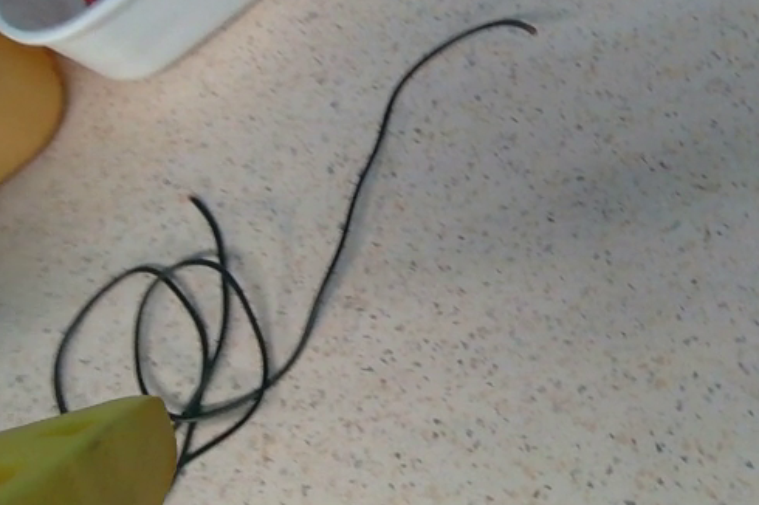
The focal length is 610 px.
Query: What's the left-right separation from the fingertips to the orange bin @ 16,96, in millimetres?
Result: Left 246 millimetres.
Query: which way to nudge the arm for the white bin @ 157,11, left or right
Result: Left.
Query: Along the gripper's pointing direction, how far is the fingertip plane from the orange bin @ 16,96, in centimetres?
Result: ~24.9 centimetres.
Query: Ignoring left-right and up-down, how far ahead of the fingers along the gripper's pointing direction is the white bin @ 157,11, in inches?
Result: ~9.9 inches.
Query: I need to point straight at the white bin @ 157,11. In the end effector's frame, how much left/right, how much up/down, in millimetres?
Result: Left 160 millimetres, up 24 millimetres.
